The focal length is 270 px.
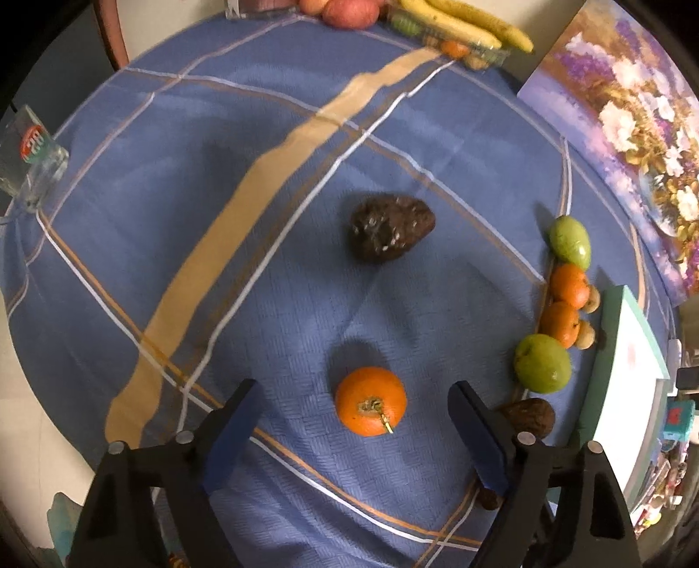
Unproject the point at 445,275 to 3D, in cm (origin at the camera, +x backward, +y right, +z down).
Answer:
(-15.9, 5.7, -2.0)

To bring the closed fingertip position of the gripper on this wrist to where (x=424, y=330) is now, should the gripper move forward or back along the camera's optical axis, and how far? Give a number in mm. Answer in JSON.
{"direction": "forward", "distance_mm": 19}

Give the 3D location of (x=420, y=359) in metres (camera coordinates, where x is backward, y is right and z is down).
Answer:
(-0.147, 0.038, 0.030)

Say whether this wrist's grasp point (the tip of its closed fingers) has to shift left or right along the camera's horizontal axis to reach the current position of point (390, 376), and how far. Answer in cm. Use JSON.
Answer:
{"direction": "right", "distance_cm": 1.8}

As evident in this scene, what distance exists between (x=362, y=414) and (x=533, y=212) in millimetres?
217

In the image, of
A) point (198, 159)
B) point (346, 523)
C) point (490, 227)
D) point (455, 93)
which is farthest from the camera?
point (455, 93)

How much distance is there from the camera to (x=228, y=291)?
0.134 meters

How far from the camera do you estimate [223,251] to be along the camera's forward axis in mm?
138

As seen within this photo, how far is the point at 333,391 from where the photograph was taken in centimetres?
13.5

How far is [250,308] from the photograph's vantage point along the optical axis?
5.32 inches

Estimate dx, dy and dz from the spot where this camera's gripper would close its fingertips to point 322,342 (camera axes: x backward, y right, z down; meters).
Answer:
(-0.008, -0.016, -0.016)

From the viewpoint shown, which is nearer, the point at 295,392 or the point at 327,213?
the point at 295,392

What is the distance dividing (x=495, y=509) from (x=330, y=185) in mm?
252

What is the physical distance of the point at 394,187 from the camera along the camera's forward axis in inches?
6.49

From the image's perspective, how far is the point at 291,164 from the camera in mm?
154

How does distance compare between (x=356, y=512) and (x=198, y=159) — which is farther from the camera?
(x=198, y=159)

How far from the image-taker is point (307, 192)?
0.500ft

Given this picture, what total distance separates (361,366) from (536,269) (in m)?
0.159

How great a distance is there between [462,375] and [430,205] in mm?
113

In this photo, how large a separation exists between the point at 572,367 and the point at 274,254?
248 millimetres

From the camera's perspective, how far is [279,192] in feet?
0.490

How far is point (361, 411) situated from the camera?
0.370 feet

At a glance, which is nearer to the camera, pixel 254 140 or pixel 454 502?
pixel 454 502

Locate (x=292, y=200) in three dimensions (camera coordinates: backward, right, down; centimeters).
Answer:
(-15.0, -3.7, -6.4)

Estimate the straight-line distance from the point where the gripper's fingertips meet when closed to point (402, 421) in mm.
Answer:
40

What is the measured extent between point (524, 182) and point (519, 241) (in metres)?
0.072

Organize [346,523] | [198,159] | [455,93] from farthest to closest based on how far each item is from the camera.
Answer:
[455,93] → [198,159] → [346,523]
